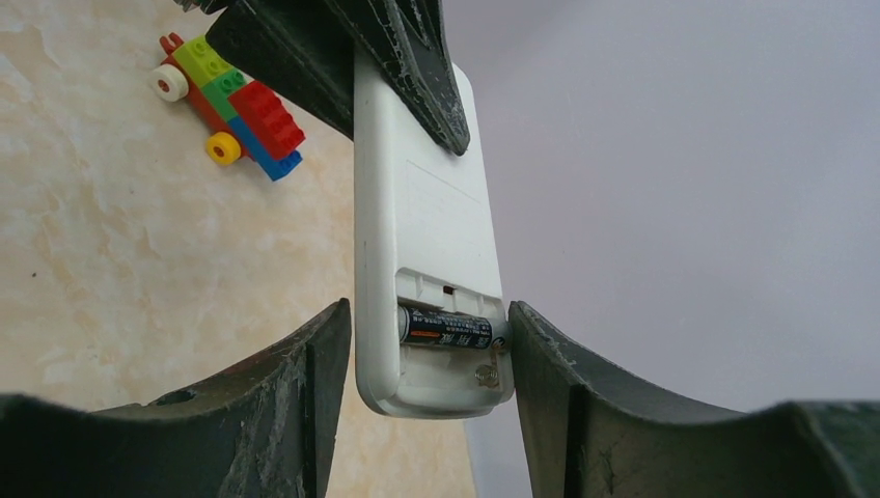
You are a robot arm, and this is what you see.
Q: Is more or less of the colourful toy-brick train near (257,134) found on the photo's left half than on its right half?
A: more
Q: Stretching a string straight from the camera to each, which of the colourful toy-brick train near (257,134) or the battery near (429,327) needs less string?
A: the battery
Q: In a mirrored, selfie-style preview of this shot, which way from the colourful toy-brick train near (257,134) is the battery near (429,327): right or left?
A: left
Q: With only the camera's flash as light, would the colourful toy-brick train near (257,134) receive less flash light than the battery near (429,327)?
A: yes
